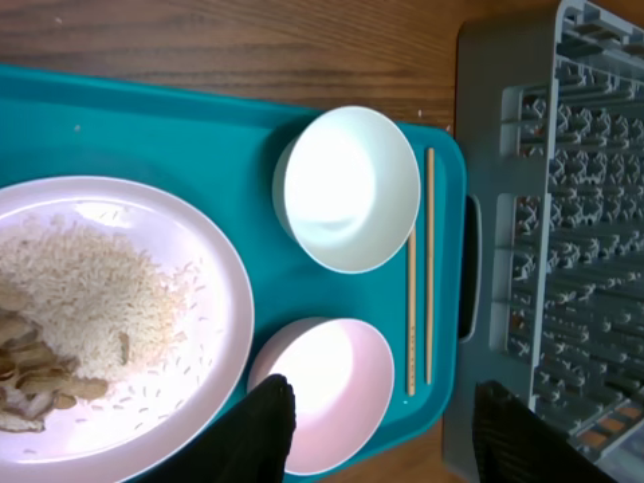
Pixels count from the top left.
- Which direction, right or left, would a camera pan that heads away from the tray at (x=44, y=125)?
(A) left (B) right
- B
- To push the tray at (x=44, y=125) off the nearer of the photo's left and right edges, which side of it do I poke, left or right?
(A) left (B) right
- B
